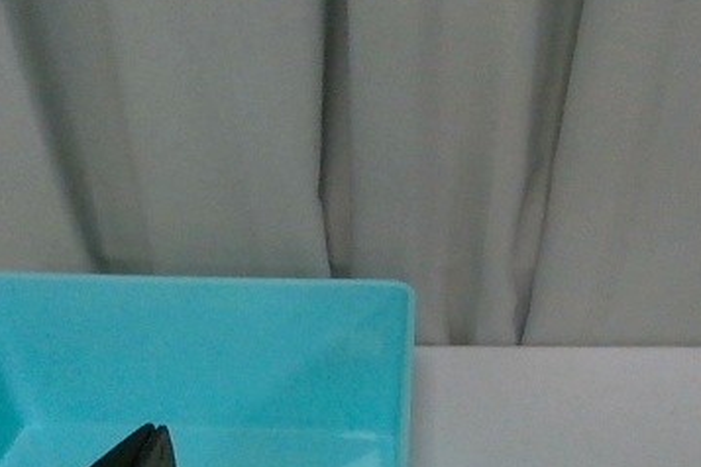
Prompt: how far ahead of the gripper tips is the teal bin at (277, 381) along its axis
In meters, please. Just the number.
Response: 0.274

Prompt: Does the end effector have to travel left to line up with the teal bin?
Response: Yes.

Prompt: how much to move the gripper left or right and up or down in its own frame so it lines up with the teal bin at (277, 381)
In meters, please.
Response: left 0.081 and down 0.208

